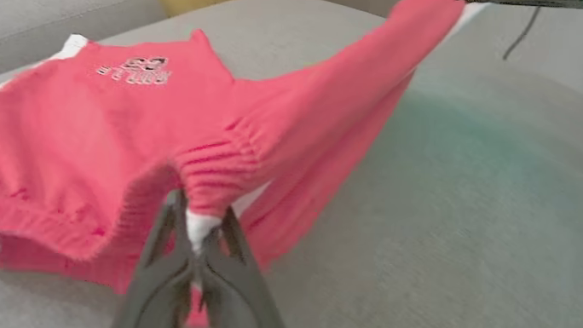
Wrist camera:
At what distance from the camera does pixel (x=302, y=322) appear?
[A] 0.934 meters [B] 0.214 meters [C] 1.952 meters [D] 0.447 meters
[B] 0.214 meters
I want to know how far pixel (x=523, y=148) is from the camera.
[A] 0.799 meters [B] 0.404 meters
[B] 0.404 meters
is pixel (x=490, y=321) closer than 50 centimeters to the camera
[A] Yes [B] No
[A] Yes
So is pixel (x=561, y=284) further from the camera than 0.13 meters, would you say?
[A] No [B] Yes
[B] Yes
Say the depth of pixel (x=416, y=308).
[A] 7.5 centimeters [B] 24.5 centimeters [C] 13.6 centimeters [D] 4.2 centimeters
[B] 24.5 centimeters
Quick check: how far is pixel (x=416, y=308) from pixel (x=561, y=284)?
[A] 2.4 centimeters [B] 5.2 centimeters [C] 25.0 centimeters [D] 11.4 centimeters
[D] 11.4 centimeters
